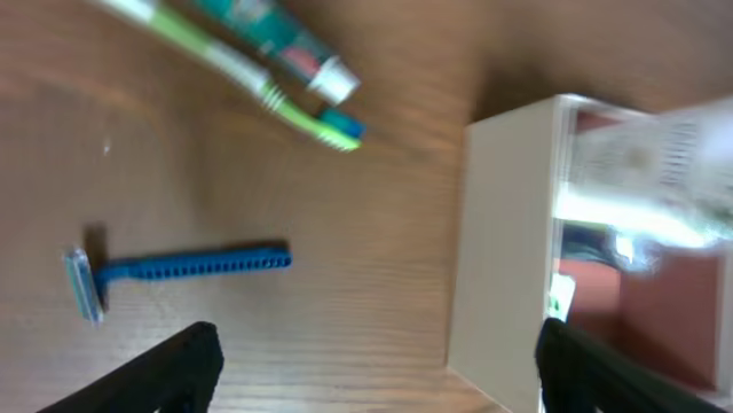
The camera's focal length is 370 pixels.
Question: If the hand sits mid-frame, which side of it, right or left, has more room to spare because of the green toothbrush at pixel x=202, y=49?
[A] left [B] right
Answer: [B]

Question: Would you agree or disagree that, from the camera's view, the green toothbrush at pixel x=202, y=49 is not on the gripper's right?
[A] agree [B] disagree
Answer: [A]

